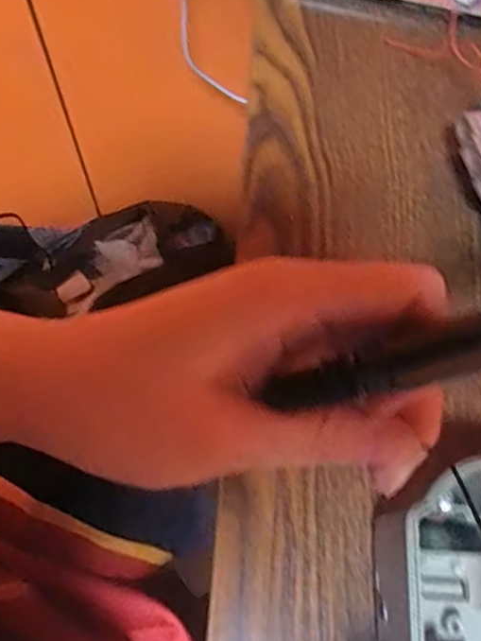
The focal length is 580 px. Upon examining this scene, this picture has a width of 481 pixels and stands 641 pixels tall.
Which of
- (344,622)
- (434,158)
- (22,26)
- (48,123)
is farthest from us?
(48,123)

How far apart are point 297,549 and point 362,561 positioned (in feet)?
0.090

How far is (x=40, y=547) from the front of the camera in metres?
0.391

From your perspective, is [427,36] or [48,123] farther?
[48,123]

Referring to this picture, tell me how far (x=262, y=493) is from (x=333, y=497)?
3.1 cm

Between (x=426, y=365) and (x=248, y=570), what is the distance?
151mm

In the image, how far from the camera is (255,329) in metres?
0.142

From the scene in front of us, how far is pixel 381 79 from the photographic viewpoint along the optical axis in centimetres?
32.7

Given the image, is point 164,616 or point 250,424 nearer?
point 250,424

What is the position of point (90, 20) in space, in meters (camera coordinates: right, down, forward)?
(-0.138, -0.275, 0.527)

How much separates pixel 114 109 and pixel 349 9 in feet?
1.170

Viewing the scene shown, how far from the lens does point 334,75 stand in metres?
0.326

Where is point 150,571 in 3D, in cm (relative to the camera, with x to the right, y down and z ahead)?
(-6.4, 17.9, 41.7)

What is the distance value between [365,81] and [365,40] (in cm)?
2.9

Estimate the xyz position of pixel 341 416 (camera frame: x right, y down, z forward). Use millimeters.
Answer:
(25, 24, 146)

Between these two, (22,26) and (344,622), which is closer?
(344,622)

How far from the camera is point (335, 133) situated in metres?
0.315

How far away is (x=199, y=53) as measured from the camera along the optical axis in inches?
23.11

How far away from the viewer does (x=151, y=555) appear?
0.406 meters

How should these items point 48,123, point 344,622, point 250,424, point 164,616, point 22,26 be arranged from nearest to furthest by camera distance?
1. point 250,424
2. point 344,622
3. point 164,616
4. point 22,26
5. point 48,123

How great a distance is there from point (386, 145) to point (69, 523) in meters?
0.304

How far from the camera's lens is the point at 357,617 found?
0.238 m

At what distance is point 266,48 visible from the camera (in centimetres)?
32.3
